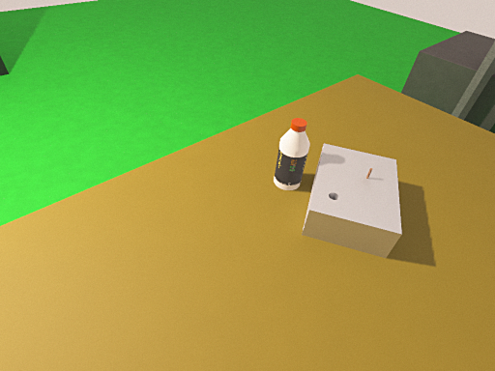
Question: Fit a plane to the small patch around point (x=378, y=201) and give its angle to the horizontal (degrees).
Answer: 0 deg

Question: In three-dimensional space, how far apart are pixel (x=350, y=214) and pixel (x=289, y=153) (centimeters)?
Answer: 16.5 centimeters

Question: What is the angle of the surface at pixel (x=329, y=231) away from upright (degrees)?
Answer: 0 deg

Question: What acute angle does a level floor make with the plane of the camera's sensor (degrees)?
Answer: 46 deg

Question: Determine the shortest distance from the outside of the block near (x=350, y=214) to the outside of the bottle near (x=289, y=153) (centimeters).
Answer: 2.8 centimeters

